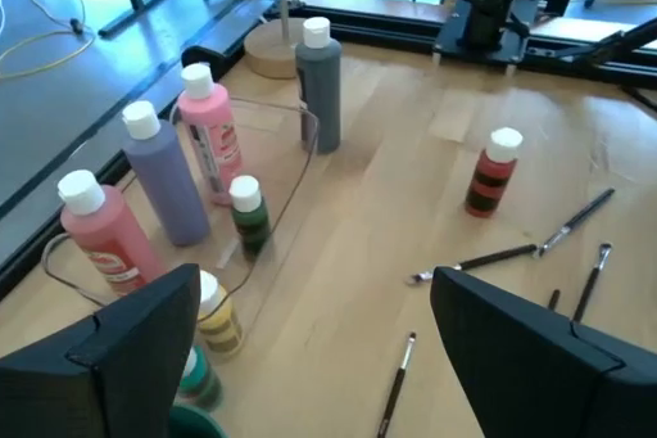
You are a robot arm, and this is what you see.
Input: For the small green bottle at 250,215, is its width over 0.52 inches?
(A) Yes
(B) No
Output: (A)
